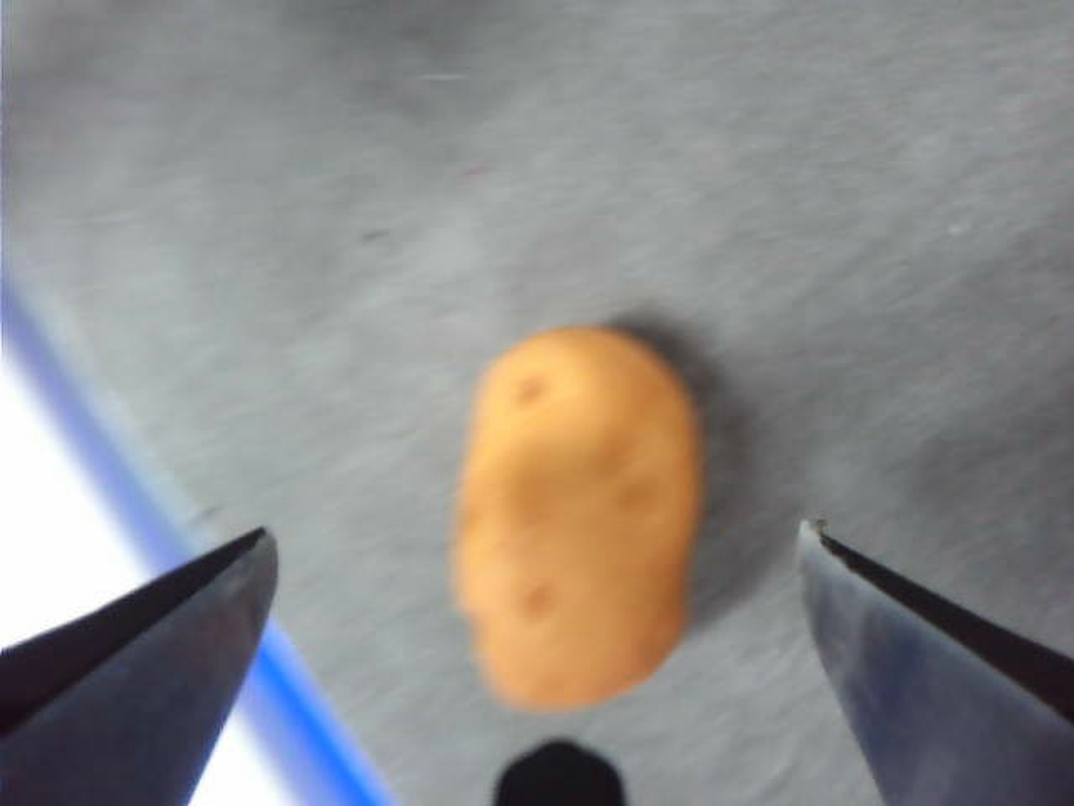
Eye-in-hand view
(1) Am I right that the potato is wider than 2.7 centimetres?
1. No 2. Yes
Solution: 2
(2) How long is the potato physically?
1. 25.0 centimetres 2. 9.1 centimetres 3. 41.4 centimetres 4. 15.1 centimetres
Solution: 2
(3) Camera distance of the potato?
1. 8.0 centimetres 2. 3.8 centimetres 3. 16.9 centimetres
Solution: 3
